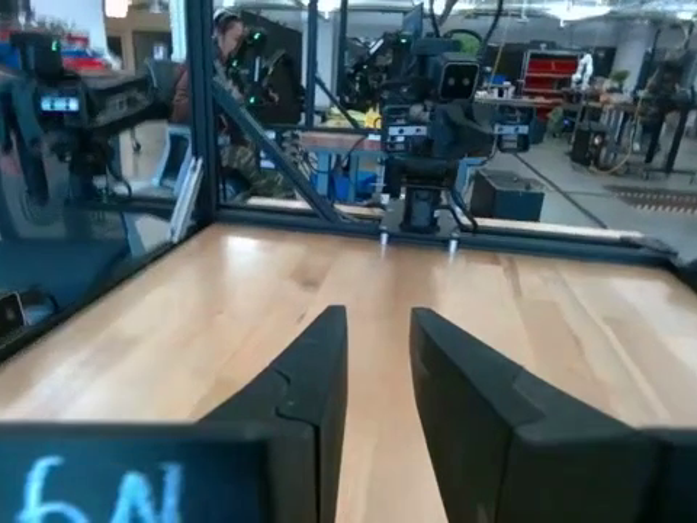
Question: What distance is the point at x=581, y=189 from the camera at? Use a full sentence.
Answer: From the viewpoint of this photo, the point at x=581, y=189 is 451 cm away.

Question: How much farther from the camera is the point at x=465, y=106 than the point at x=321, y=333? Use a full sentence.
Answer: The camera's distance to the point at x=465, y=106 is greater than its distance to the point at x=321, y=333 by 46 cm.

Question: Check: the point at x=654, y=35 nearer than 990 cm to camera? True or false?
Answer: True

Question: From the camera, how far is the point at x=648, y=23? Use a full sentence.
Answer: The point at x=648, y=23 lies at roughly 410 cm from the camera.

Question: Identify the one closer to the camera: the point at x=394, y=114 or the point at x=276, y=99. Use a full sentence.
Answer: When the point at x=394, y=114 and the point at x=276, y=99 are compared by distance to the camera, the closer is the point at x=394, y=114.

